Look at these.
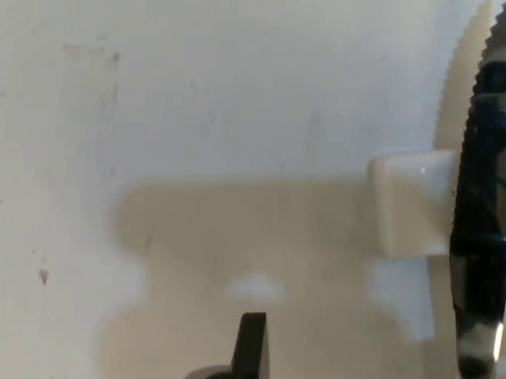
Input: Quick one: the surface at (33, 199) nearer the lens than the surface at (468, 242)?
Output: No
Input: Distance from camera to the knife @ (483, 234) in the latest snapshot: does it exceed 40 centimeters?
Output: No
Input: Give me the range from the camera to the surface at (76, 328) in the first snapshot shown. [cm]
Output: 23.9 centimeters
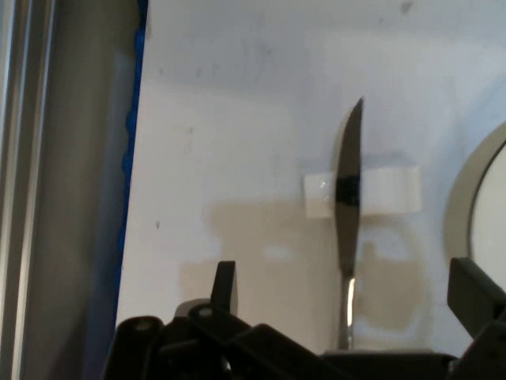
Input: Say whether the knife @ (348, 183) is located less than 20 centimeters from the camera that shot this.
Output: No
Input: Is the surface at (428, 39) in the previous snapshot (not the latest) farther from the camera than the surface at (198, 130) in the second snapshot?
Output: No
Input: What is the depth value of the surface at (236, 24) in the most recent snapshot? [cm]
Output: 35.1 centimeters
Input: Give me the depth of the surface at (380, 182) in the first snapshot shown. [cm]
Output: 21.1 centimeters
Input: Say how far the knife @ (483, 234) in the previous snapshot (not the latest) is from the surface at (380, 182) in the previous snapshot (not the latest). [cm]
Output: 3.6 centimeters
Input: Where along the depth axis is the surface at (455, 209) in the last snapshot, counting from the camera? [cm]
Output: 31.6 centimeters
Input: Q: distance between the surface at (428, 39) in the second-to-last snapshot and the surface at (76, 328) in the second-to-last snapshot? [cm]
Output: 15.3 centimeters
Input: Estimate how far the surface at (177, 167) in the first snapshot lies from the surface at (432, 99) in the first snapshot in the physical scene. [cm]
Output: 8.7 centimeters
